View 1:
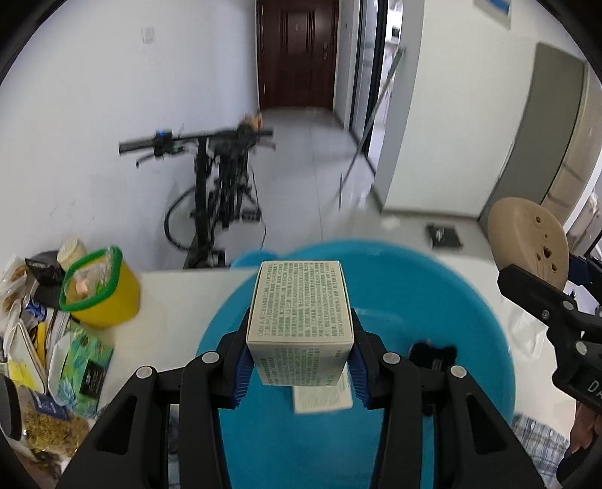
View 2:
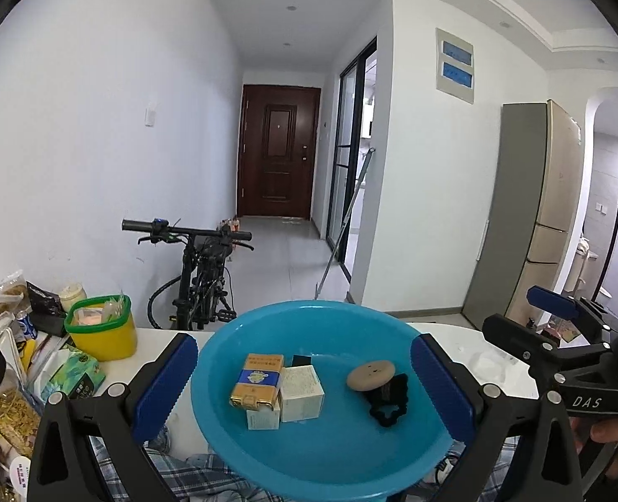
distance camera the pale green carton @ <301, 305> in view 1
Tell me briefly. Roughly 9.8 cm.
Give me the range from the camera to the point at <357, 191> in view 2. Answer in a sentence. Its depth is about 170.1 cm.
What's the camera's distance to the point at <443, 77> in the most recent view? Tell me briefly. Roughly 119.1 cm from the viewpoint.
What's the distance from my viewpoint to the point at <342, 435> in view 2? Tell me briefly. Maybe 28.4 cm.
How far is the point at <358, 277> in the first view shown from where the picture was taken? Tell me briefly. Somewhere near 27.7 cm.
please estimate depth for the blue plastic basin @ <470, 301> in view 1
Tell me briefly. Roughly 22.3 cm from the viewpoint.
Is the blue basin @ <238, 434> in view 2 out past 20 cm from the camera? Yes.
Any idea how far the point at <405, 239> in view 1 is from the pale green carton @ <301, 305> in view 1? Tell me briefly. About 153.5 cm, straight-line.
